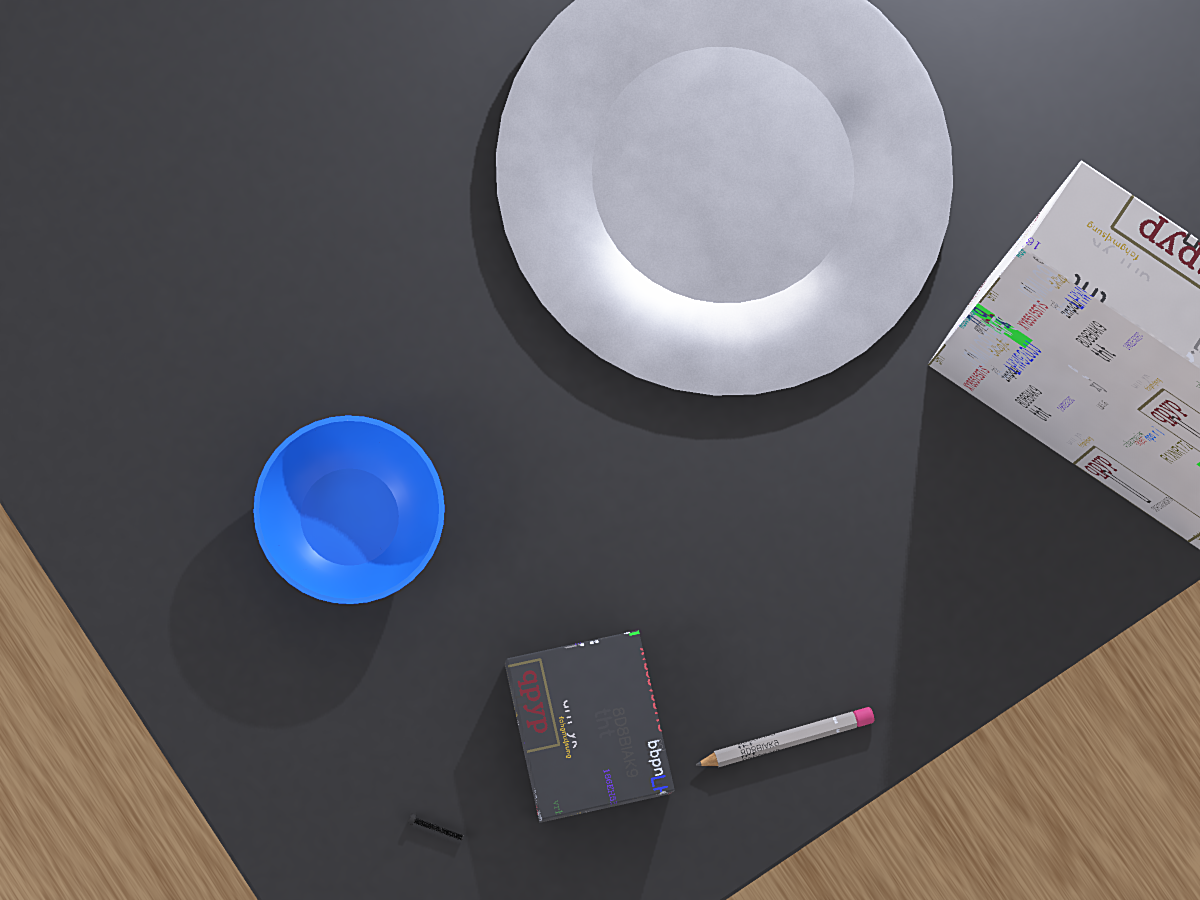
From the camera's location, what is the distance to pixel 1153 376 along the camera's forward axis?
1.833 metres

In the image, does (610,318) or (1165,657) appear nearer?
(610,318)

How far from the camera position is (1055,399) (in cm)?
198.3

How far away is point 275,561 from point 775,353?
0.308 meters

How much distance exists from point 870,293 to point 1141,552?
21.4cm

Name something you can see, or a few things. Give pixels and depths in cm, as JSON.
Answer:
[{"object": "box", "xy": [589, 726], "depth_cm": 200.9}, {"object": "pencil", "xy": [789, 738], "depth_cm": 203.7}]

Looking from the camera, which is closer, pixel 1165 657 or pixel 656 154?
pixel 656 154

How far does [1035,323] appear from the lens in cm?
187.8

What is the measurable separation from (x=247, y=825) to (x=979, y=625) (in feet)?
1.403

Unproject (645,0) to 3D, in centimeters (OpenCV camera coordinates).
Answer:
(2.6, -25.9, 209.7)

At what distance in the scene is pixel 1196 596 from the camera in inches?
118.09

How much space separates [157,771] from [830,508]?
101.2 centimetres

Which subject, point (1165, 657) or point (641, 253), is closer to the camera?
point (641, 253)

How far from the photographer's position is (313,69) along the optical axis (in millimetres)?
2091

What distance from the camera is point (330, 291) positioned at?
6.794ft

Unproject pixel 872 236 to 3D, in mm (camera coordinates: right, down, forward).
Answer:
(156, -123, 2086)

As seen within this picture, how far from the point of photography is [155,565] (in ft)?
6.692

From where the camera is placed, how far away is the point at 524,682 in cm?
201.1
